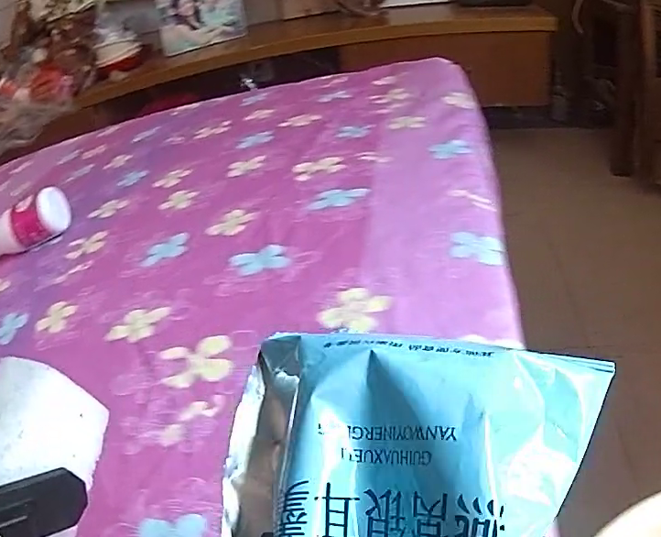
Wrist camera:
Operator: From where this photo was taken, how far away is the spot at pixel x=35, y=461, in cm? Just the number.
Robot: 14.2
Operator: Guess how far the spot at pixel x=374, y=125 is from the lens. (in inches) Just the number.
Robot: 22.6
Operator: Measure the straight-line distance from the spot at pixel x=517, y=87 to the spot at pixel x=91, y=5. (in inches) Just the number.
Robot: 49.6
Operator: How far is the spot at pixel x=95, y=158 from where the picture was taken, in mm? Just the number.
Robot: 716
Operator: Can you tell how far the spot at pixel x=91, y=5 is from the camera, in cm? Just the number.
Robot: 148.7
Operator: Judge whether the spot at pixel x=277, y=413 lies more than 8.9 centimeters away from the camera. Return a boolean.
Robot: true
